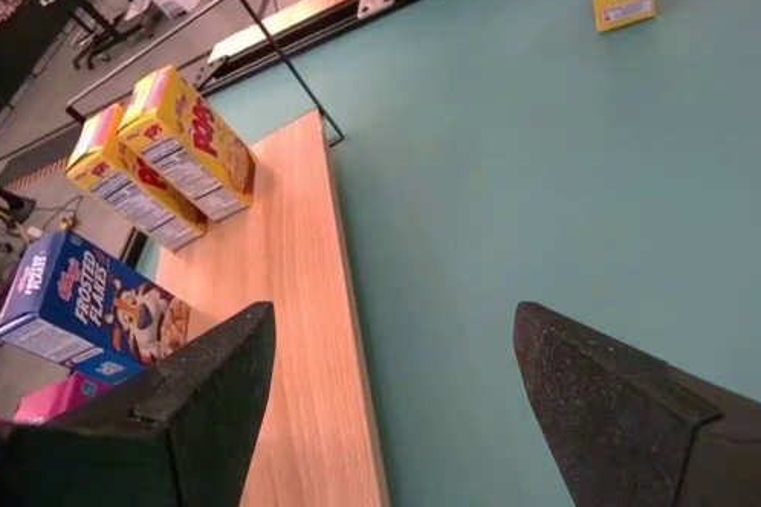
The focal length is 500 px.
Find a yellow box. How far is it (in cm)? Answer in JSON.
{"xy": [113, 176], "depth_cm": 40.2}
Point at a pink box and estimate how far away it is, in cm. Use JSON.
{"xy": [60, 397], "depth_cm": 23.0}
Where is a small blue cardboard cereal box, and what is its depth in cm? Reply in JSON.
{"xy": [90, 316], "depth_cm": 32.3}
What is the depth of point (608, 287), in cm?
29.5
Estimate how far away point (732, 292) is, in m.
0.261
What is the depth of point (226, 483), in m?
0.079
